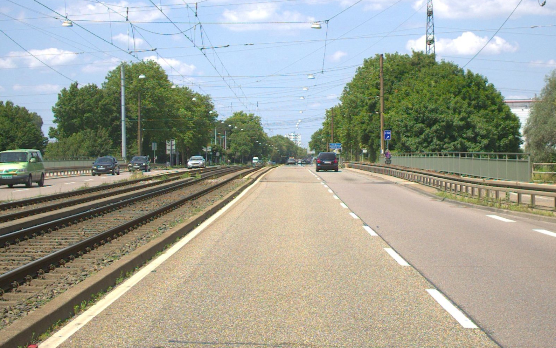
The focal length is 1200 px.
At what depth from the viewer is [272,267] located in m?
15.5

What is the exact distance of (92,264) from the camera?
1535cm

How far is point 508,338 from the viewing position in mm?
9779

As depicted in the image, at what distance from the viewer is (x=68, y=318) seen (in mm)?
10233

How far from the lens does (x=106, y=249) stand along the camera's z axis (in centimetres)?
1764

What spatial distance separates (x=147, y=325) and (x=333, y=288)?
334 centimetres

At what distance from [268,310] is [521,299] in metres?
2.84

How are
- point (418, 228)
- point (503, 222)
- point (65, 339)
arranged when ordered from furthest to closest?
point (503, 222) → point (418, 228) → point (65, 339)

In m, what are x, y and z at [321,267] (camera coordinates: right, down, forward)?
(0.57, 1.21, 15.58)

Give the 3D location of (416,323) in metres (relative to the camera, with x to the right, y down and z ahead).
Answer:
(1.22, 1.31, 10.54)

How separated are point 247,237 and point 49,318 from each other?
37.1 ft

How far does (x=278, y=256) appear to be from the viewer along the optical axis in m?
17.3

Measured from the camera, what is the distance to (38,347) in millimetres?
9070

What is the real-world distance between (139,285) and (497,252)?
23.0 ft

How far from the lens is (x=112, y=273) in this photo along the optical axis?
13136 mm

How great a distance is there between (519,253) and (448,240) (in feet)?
8.66

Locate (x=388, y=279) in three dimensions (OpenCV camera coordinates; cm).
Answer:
(131, 125, 1427)

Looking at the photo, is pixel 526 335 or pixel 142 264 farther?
pixel 142 264

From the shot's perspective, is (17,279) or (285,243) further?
(285,243)

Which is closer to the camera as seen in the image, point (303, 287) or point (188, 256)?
point (303, 287)

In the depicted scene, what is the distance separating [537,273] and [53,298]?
6.66 m

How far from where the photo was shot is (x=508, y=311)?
1148cm

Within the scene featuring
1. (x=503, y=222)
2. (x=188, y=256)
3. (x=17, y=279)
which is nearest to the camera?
(x=17, y=279)
